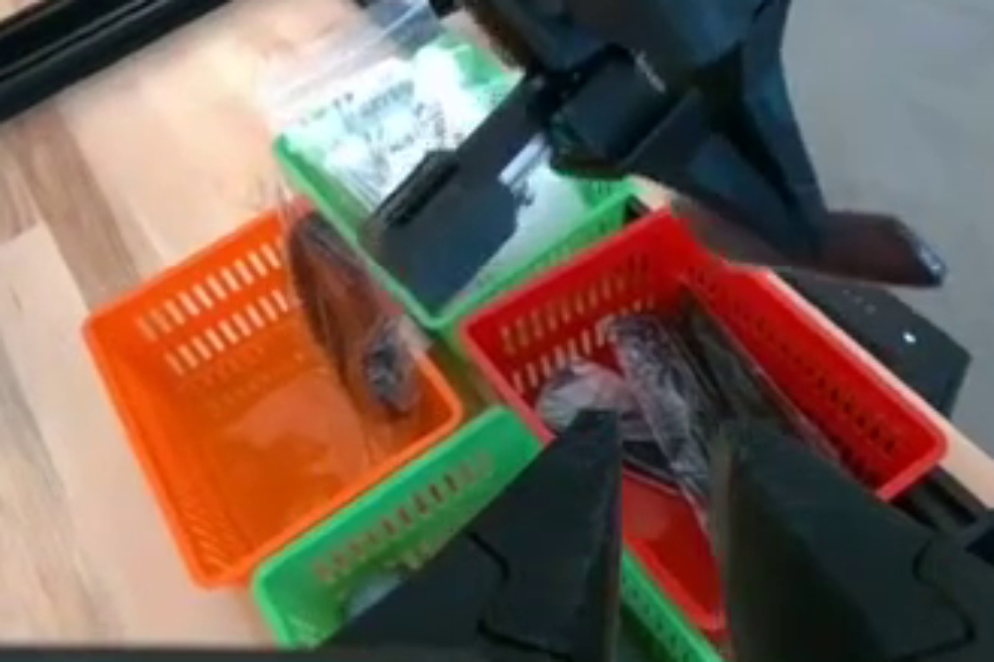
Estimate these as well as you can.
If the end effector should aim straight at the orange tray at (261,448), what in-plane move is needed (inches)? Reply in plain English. 5.9 in left and 6.6 in down to line up with the orange tray at (261,448).
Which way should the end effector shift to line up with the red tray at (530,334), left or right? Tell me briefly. My answer: left.
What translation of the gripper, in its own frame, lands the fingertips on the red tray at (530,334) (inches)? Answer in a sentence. The fingertips will meet the red tray at (530,334) after a gripper-frame move of 1.2 in left, 4.2 in down and 10.7 in forward.
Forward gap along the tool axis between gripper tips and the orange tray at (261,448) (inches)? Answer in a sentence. That'd be 11.2 in.
